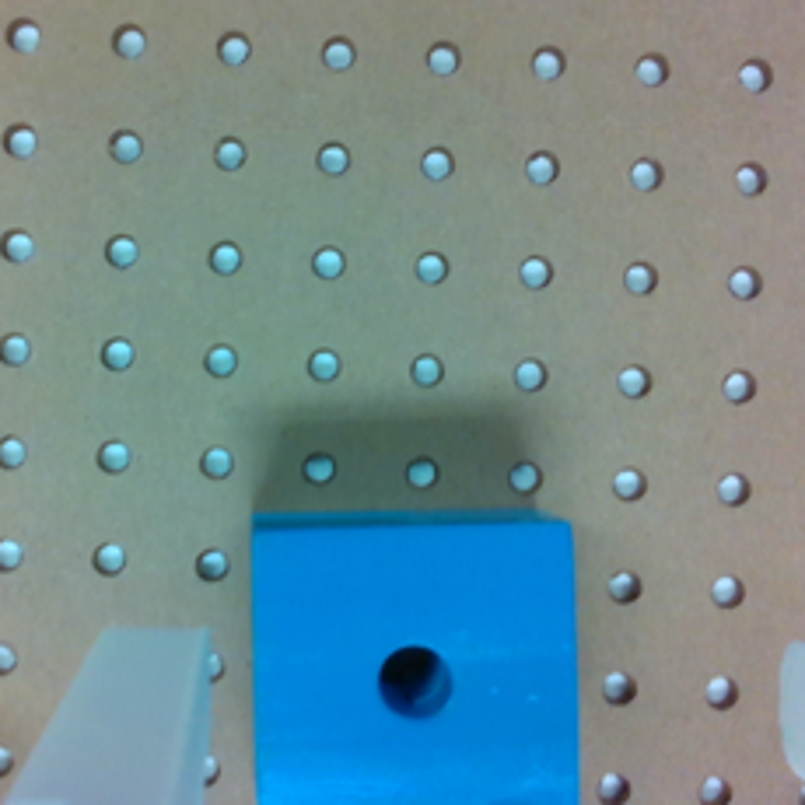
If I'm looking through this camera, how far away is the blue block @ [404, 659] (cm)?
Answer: 25.8 cm
